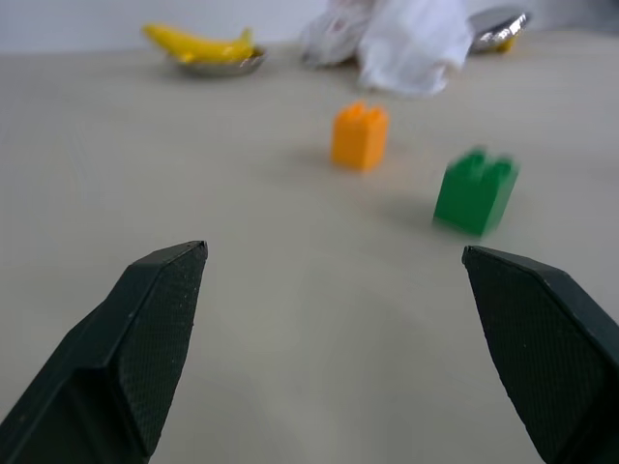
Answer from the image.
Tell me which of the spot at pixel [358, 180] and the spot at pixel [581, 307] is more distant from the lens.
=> spot at pixel [358, 180]
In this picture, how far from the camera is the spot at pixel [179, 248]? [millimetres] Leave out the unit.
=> 91
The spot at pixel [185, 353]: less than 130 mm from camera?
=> Yes.
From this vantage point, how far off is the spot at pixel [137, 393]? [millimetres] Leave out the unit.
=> 63
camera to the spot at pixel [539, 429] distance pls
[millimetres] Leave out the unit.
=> 69
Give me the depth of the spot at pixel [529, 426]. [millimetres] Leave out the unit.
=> 71
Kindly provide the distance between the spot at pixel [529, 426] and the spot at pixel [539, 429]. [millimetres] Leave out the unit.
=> 3
